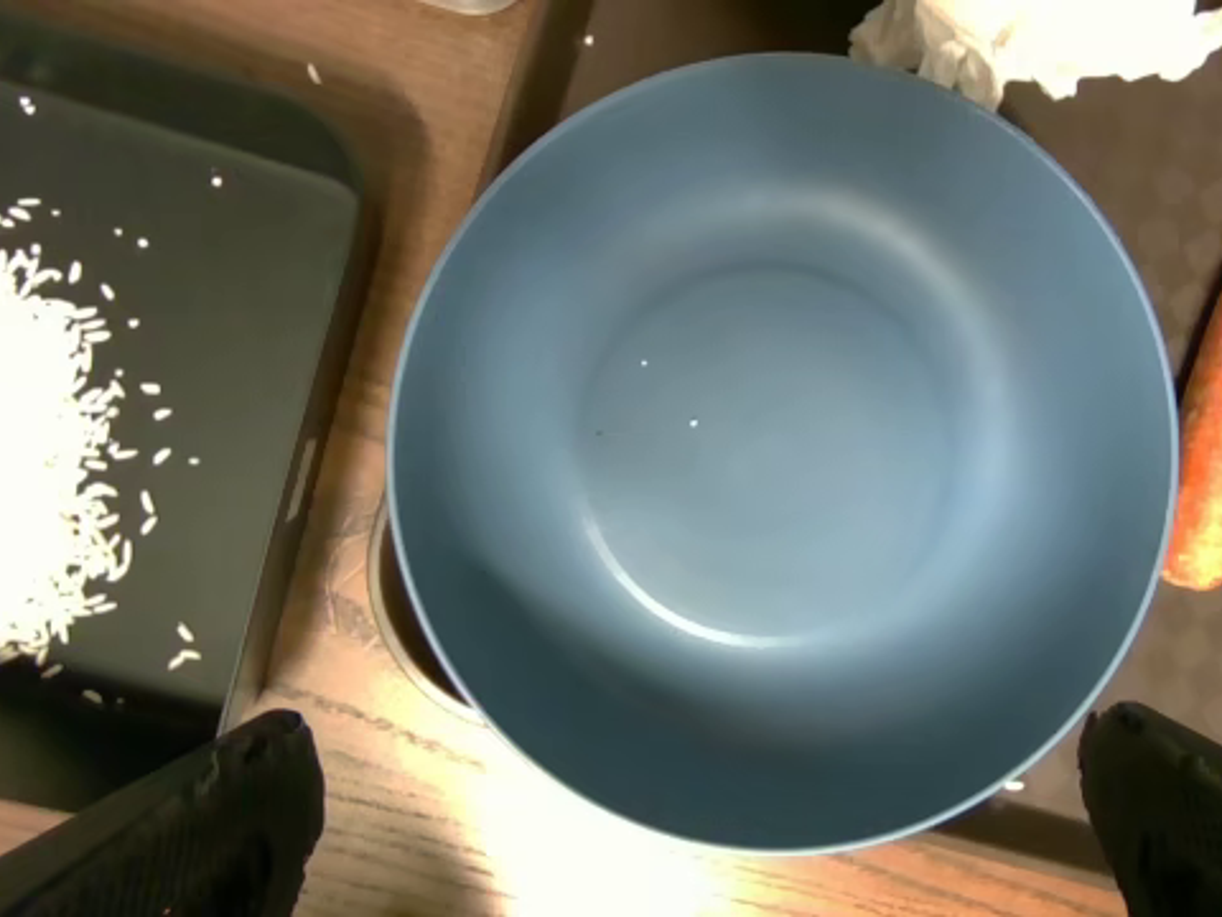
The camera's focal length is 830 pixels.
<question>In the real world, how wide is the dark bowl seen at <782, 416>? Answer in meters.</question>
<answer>0.198</answer>
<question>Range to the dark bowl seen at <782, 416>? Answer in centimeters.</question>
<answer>25.2</answer>
